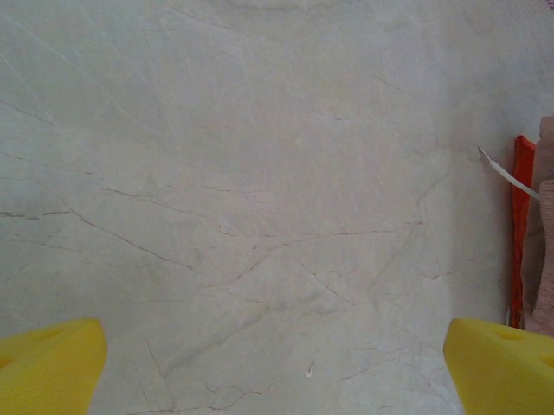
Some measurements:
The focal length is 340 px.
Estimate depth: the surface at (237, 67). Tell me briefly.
Along the camera's viewing axis, the surface at (237, 67) is 0.190 m out.
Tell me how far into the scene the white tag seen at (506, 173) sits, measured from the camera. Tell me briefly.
The white tag seen at (506, 173) is at a depth of 0.377 m.
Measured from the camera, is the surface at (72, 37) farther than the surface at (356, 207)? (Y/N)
N
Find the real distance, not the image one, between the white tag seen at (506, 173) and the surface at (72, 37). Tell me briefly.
Going straight from the white tag seen at (506, 173) to the surface at (72, 37) covers 0.421 m.
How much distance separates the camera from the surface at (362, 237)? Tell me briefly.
The range from the camera to the surface at (362, 237) is 0.246 m.
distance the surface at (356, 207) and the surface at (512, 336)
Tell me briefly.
Taking depth into account, the surface at (356, 207) and the surface at (512, 336) are 0.168 m apart.
